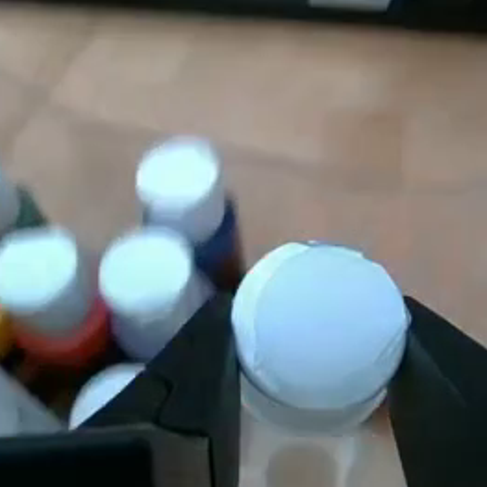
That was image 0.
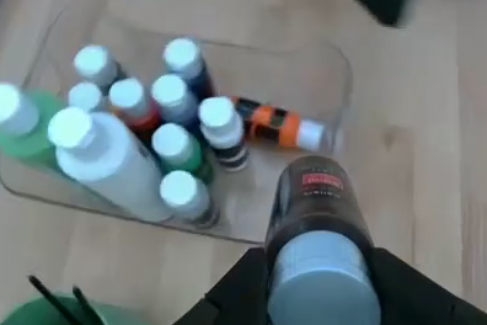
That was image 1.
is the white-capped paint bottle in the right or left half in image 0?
right
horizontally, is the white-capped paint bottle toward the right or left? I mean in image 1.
left
